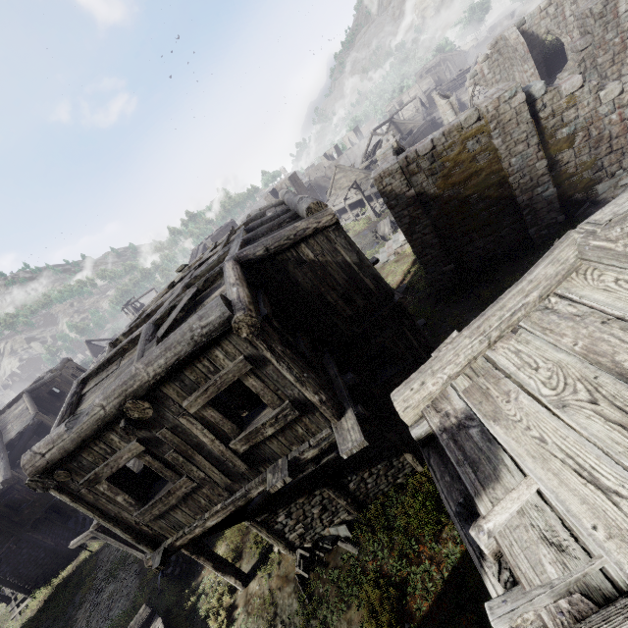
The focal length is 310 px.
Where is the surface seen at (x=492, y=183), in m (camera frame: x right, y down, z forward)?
(7.64, -5.58, 13.47)

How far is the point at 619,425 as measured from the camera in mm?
1867

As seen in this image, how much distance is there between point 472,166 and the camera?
43.4ft

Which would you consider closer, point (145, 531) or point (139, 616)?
point (145, 531)

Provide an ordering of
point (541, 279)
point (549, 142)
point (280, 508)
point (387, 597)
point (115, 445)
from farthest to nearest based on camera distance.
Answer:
point (549, 142) → point (280, 508) → point (387, 597) → point (115, 445) → point (541, 279)

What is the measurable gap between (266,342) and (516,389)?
3.46 meters

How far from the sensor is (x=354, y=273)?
7273 millimetres

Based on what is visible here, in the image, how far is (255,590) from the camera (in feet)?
33.4

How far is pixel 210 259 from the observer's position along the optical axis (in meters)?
10.0

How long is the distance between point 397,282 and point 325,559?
675 inches

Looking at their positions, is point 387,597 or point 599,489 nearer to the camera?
point 599,489

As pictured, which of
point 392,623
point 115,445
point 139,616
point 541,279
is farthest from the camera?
point 139,616

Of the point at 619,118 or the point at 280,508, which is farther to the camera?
the point at 619,118

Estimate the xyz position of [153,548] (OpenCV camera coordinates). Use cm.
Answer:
(-315, 460, 617)

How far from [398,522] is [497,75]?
109ft

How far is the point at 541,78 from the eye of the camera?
2542 cm

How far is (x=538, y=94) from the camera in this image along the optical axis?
37.7ft

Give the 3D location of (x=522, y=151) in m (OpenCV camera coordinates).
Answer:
(8.21, -6.39, 12.36)

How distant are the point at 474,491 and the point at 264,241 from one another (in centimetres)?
579

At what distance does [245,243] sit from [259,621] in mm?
11059

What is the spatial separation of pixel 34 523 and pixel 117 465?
24.0 meters

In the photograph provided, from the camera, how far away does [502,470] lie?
7.48 feet

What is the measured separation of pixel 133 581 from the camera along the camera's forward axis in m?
14.9
